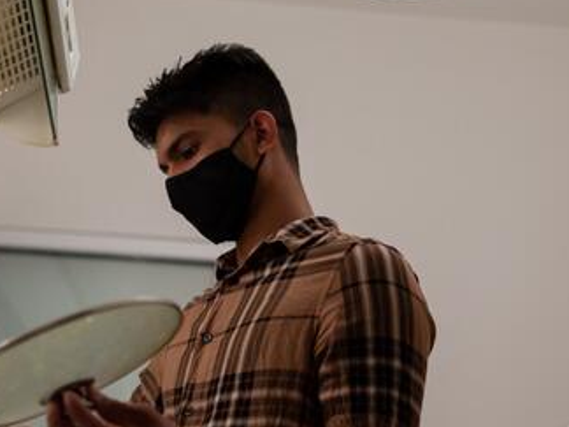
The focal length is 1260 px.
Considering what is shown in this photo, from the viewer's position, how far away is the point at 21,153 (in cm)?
366

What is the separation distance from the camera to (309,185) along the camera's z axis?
3644 millimetres

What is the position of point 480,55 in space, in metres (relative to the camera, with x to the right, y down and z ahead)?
(0.60, -0.49, 3.91)

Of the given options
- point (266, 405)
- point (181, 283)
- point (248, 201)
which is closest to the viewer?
point (266, 405)

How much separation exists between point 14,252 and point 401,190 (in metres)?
1.11

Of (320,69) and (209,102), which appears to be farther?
(320,69)

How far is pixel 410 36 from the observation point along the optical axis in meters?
3.93

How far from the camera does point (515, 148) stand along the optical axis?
3763mm

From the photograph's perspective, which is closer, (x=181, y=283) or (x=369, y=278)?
(x=369, y=278)

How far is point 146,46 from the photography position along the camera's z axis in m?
3.86

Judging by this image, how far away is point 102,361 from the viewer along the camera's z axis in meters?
1.24

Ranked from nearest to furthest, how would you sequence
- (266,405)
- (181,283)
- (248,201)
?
1. (266,405)
2. (248,201)
3. (181,283)

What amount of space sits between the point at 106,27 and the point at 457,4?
42.8 inches

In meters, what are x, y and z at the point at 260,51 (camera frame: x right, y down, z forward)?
(-0.07, -0.49, 3.85)

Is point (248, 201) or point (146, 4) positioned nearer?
point (248, 201)

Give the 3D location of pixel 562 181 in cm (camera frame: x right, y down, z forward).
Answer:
(81, -9, 372)

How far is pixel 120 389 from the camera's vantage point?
3.21 meters

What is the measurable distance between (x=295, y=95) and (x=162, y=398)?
215 cm

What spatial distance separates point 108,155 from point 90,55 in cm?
36

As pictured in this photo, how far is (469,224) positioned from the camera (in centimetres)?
362

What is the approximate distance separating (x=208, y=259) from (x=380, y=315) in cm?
195

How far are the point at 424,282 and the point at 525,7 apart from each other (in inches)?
38.2

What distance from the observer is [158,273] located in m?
3.49
